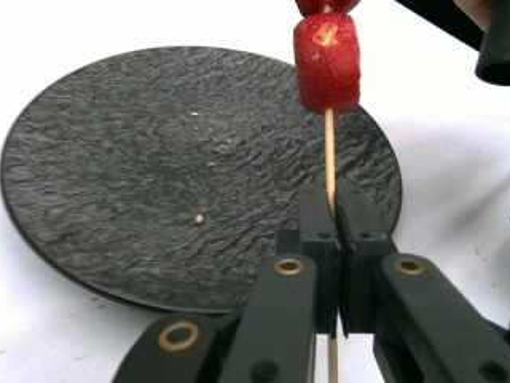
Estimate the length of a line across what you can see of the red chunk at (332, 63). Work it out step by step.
True size ≈ 1.8 cm
Opposite edges: (295, 63), (359, 63)
Apparent size = 359 - 295 = 64 px
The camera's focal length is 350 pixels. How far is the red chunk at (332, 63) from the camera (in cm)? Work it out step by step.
Depth = focal length × true size / apparent size = 350 × 1.8 / 64 = 9.8 cm
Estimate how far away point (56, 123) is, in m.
0.181
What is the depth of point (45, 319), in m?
0.136
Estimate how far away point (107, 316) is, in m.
0.141
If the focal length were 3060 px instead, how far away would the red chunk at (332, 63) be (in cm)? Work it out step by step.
Depth = focal length × true size / apparent size = 3060 × 1.8 / 64 = 86.1 cm
